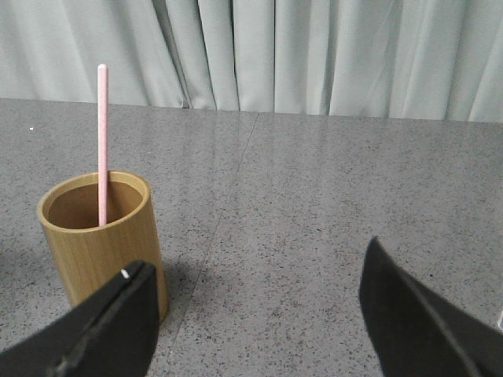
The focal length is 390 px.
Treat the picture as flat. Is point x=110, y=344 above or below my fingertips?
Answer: In the picture, point x=110, y=344 is below the fingertips.
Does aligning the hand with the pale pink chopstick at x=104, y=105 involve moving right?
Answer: Nope.
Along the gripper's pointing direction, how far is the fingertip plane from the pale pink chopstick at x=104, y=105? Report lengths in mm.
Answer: Estimated 206 mm.
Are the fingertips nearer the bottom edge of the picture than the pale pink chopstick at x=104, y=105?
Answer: Yep.
